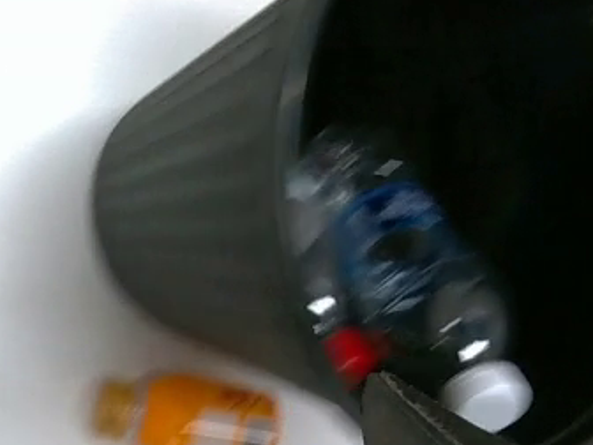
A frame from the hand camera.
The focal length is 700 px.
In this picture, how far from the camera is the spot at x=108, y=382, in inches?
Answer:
about 17.4 inches
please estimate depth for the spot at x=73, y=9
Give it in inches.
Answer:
about 17.7 inches
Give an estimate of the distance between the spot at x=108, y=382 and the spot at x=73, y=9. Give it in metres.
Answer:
about 0.244 metres
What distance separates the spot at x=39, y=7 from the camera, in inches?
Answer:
about 17.1 inches
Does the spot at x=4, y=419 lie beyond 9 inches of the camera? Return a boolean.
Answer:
true
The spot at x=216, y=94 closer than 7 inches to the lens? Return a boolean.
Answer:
false
